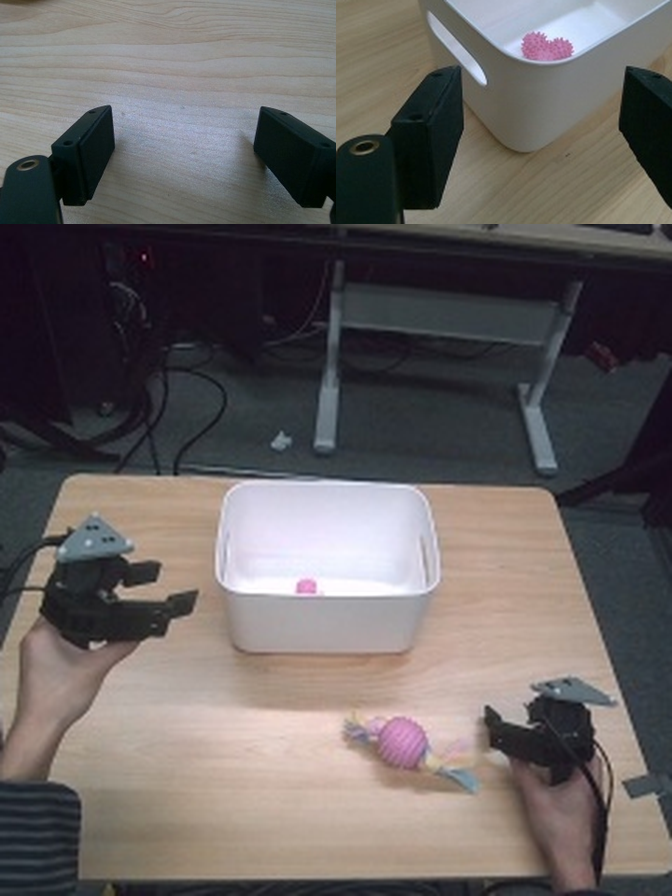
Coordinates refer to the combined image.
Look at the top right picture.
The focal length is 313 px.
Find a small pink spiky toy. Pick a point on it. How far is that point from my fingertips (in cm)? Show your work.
Where the fingertips would meet: at (539, 92), depth: about 11.4 cm
Small pink spiky toy: at (547, 46), depth: about 33.8 cm
Forward = object depth - fingertip depth = 33.8 - 11.4 = 22.4 cm
Right of the fingertips: about 2.8 cm
Down from the fingertips: about -3.5 cm
Total distance = sqrt(forward^2 + right^2 + down^2) = sqrt(22.4^2 + 2.8^2 + (-3.5)^2) = 22.8 cm
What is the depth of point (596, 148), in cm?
30.7
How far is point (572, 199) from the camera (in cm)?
27.7
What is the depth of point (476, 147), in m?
0.300
